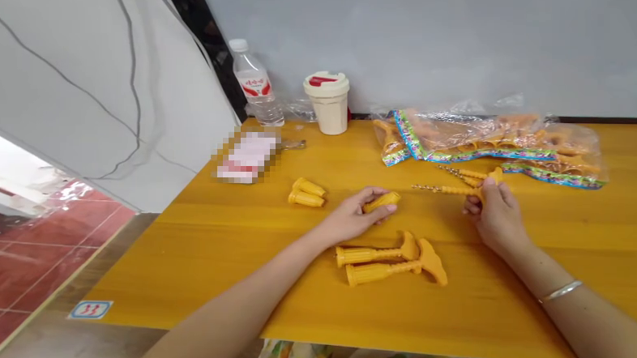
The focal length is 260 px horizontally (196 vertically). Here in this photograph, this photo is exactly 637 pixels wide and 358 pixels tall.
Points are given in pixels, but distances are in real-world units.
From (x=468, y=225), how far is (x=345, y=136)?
372 millimetres

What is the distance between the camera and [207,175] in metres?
0.530

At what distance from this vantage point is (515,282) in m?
0.276

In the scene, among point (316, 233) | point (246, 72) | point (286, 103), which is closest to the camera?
point (316, 233)

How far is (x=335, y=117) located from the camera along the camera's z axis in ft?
1.829

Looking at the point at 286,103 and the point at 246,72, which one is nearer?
the point at 246,72

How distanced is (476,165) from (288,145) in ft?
1.298

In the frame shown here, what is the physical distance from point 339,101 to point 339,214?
33.2 centimetres

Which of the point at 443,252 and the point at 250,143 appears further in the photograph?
the point at 250,143

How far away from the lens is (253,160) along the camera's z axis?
0.559 metres

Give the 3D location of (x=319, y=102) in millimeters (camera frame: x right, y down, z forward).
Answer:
(6, -197, 525)

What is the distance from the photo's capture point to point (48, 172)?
1.860 meters

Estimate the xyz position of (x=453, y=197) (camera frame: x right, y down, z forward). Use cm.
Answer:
(23.7, 4.1, 41.3)

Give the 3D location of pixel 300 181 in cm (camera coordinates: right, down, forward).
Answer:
(-2.7, 0.7, 44.7)

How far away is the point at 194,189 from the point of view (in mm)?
501

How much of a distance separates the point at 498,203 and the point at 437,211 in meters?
0.114

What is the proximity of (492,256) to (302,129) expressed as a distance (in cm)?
51.9

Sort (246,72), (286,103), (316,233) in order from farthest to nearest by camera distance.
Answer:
(286,103), (246,72), (316,233)

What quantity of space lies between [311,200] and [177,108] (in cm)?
54.7

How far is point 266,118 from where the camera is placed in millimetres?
634

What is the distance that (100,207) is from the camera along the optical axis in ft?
6.063

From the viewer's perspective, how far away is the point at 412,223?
0.380m
